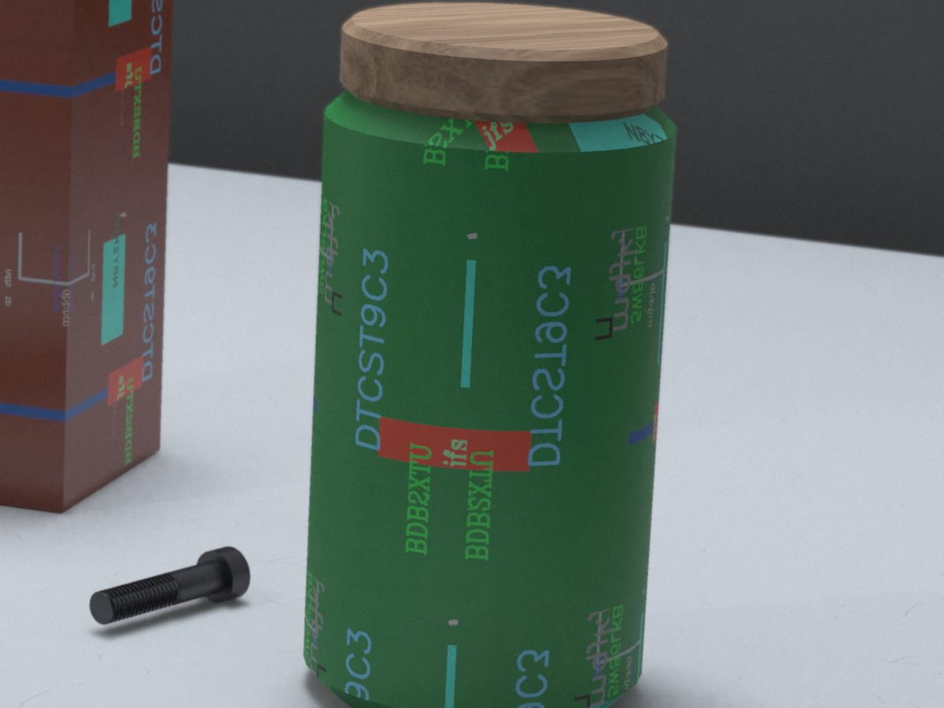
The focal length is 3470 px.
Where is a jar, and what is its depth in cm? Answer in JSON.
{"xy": [488, 357], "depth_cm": 70.6}
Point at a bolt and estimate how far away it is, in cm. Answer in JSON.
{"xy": [176, 587], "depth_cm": 79.5}
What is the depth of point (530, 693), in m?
0.73
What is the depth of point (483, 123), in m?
0.70
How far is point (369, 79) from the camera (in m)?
0.71
